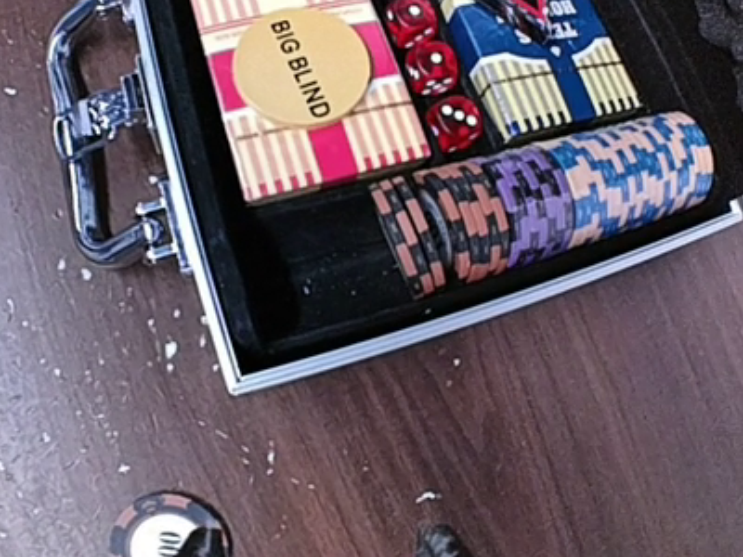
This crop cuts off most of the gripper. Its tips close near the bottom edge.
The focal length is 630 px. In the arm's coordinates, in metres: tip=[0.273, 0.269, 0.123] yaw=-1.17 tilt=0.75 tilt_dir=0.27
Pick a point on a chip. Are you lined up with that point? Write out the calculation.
Chip: pixel (149, 533)
Where the gripper would land if lowered vertically: (283, 490)
Offset right in the picture: about -0.045 m
Offset up in the picture: about -0.017 m
Picture right, in the arm's axes = (cos(yaw), sin(yaw)) = (cos(-1.17), sin(-1.17)) = (0.390, -0.921)
Picture up, in the arm's axes = (-sin(yaw), cos(yaw)) = (0.921, 0.390)
Move = offset right * picture right + offset up * picture up = -0.045 * (0.390, -0.921) + (-0.017) * (0.921, 0.390) = (-0.033, 0.035) m
New position = tip + move = (0.273, 0.269) + (-0.033, 0.035) = (0.240, 0.304) m
Length of the move = sqrt((-0.033)^2 + 0.035^2) = 0.048 m
Lined up (within 0.02 m)? 0.048 >= 0.02, so no
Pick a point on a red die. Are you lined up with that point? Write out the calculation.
Red die: pixel (409, 13)
Where the gripper would land if lowered vertically: (283, 490)
Offset right in the picture: about 0.046 m
Offset up in the picture: about 0.170 m
Picture right, in the arm's axes = (cos(yaw), sin(yaw)) = (cos(-1.17), sin(-1.17)) = (0.390, -0.921)
Picture up, in the arm's axes = (-sin(yaw), cos(yaw)) = (0.921, 0.390)
Move = offset right * picture right + offset up * picture up = 0.046 * (0.390, -0.921) + 0.170 * (0.921, 0.390) = (0.175, 0.024) m
New position = tip + move = (0.273, 0.269) + (0.175, 0.024) = (0.448, 0.293) m
Length of the move = sqrt(0.175^2 + 0.024^2) = 0.177 m
Lined up (within 0.02 m)? 0.177 >= 0.02, so no
